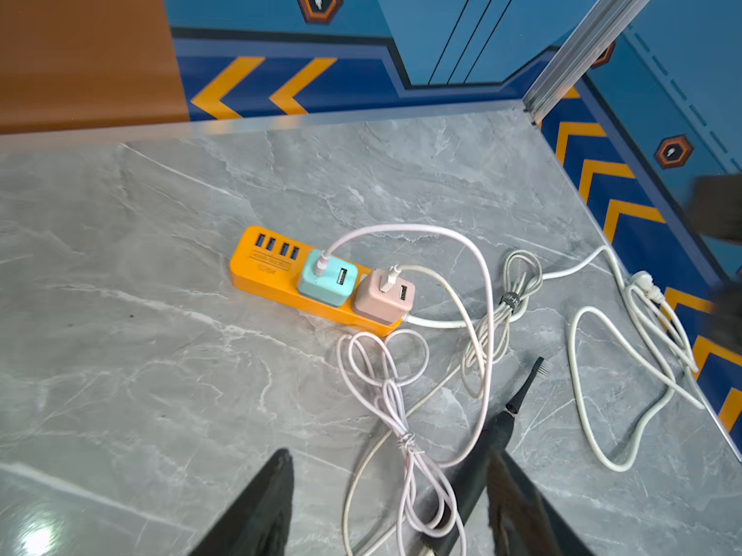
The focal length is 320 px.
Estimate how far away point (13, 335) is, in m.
0.230
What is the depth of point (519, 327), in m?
0.398
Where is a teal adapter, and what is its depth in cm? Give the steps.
Pixel: (330, 288)
Edge pixels: (302, 268), (353, 289)
Size in the image = sqrt((353 - 302)**2 + (289 - 268)**2) = 55 px
True size ~ 4.2 cm
Distance = focal length * true size / size in the image = 320 * 4.2 / 55 = 24.4 cm
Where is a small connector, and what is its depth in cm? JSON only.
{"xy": [381, 304], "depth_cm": 26.3}
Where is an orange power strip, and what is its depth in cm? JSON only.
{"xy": [266, 264], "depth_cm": 28.2}
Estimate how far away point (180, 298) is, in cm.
27.6
